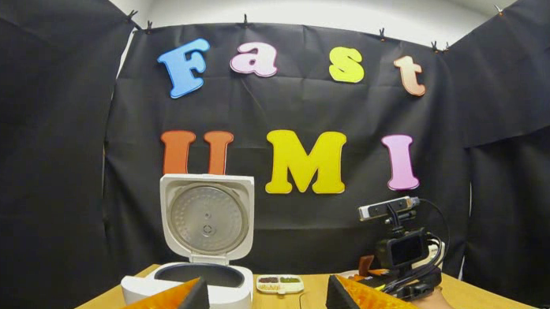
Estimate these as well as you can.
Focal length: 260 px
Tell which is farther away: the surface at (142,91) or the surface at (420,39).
the surface at (420,39)
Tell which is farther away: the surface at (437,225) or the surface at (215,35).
the surface at (215,35)
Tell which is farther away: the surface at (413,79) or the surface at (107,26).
the surface at (413,79)
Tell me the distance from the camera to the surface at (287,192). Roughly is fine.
roughly 100 cm
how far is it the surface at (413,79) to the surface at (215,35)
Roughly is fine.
roughly 105 cm
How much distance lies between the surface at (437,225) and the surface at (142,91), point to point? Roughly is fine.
roughly 150 cm
